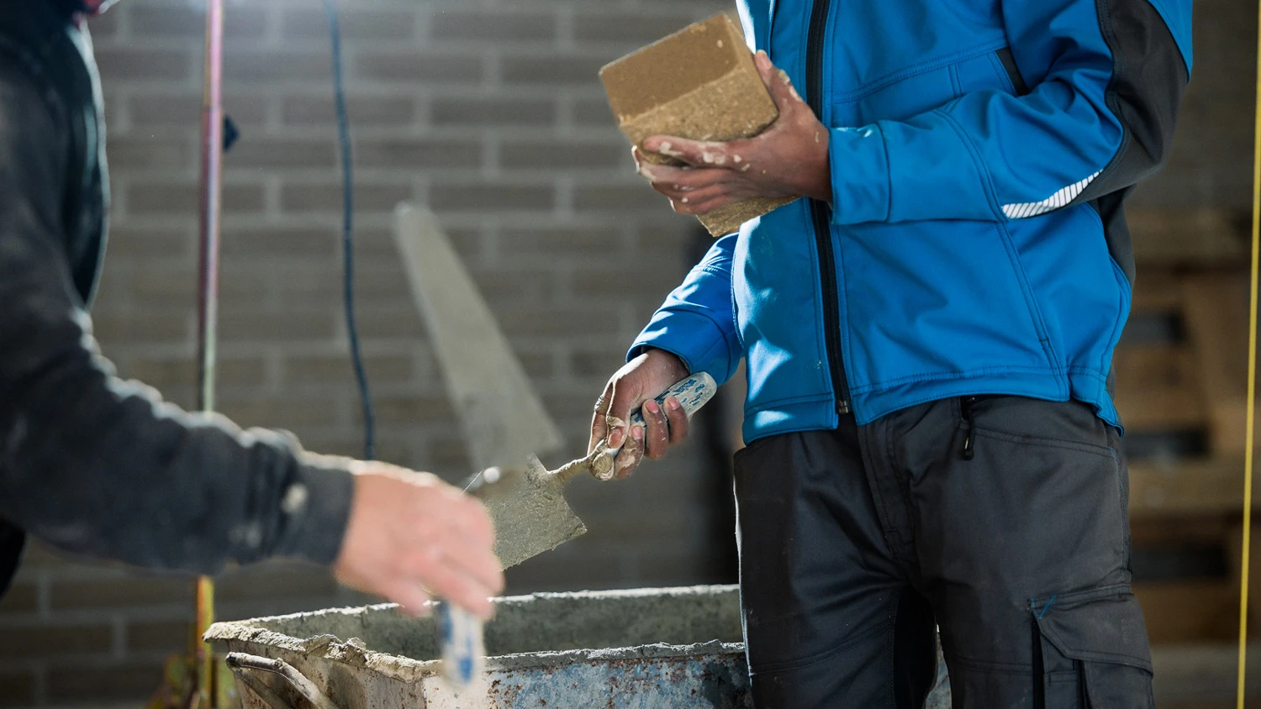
Tell me the distance from the viewpoint to the brick at (693, 98). I need it in meters. Round it. 1.5
